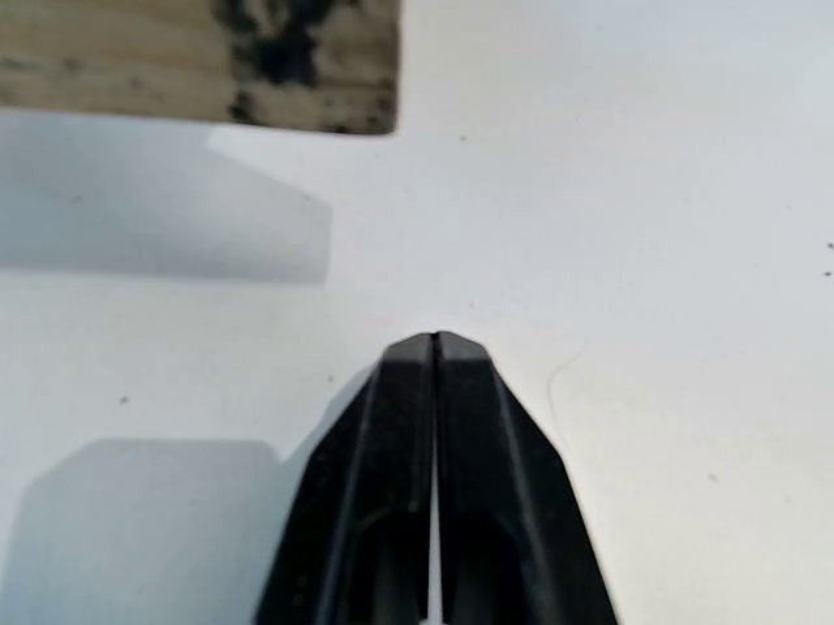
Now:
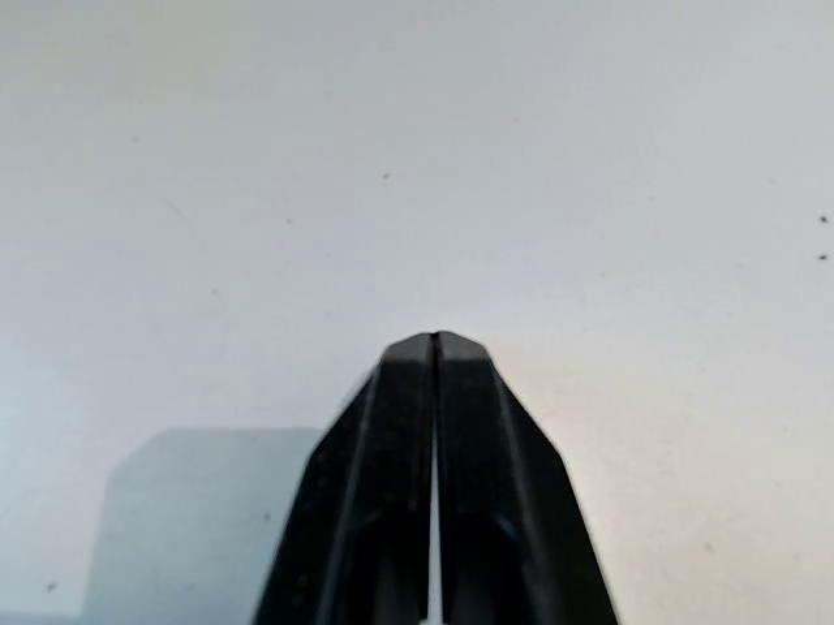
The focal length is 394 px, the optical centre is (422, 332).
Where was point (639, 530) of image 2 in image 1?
[638, 443]
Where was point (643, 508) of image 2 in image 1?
[642, 426]
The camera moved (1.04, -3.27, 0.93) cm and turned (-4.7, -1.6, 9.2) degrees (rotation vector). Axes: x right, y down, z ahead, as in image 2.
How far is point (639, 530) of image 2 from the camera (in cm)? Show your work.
Match in image 1: (638, 443)
Lens distortion: small
Without the rotation = (638, 443) rotated by (4.7, 1.6, -9.2) degrees = (661, 374)
Disparity in y = 374 - 530 = -156 px
Pixels from centre = 374 - 332 = 42 px
Depth = (focal length * move down - pixels from centre * move ahead) / disparity = (394 * (-3.27) - 42 * 0.93) / (-156) = (-1288.38 - 39.06) / (-156) = -1327.44 / (-156) = 8.5 cm
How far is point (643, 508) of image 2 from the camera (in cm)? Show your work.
Match in image 1: (642, 426)
Lens distortion: small
Without the rotation = (642, 426) rotated by (4.7, 1.6, -9.2) degrees = (664, 357)
Disparity in y = 357 - 508 = -151 px
Pixels from centre = 357 - 332 = 25 px
Depth = (focal length * move down - pixels from centre * move ahead) / disparity = (394 * (-3.27) - 25 * 0.93) / (-151) = (-1288.38 - 23.25) / (-151) = -1311.63 / (-151) = 8.7 cm
